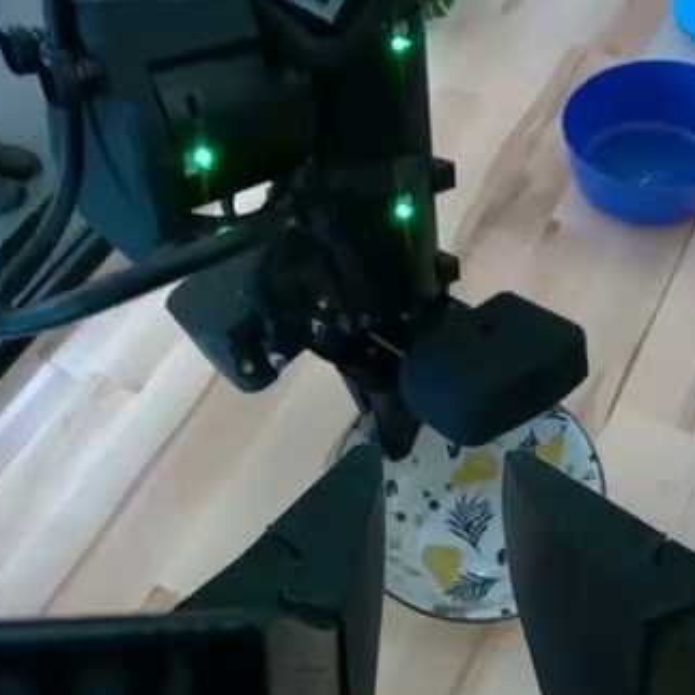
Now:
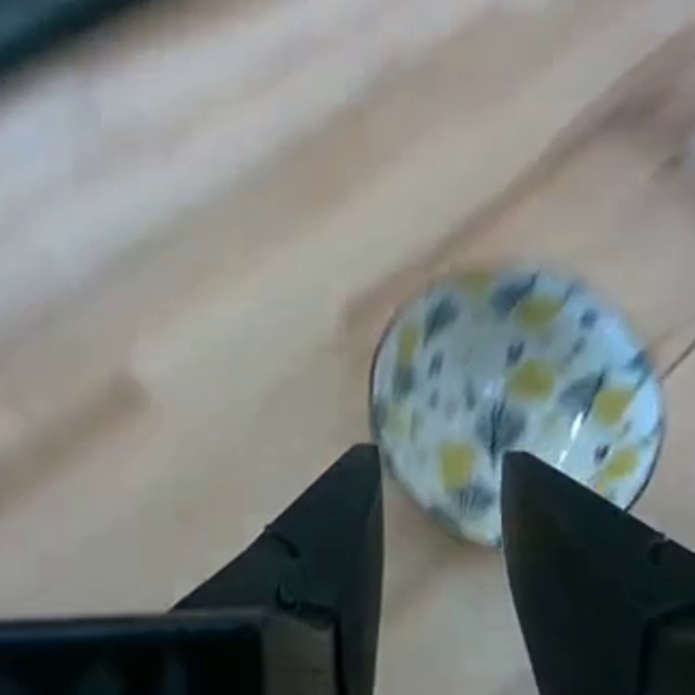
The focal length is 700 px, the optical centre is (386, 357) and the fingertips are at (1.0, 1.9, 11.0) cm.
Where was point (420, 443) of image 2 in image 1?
[403, 557]
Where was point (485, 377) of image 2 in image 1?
[438, 482]
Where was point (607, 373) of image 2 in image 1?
[536, 434]
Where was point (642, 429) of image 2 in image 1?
[581, 467]
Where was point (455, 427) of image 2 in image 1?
[427, 531]
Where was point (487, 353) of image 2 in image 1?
[432, 465]
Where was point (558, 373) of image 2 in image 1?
[496, 450]
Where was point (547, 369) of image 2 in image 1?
[486, 455]
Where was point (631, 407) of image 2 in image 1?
[566, 452]
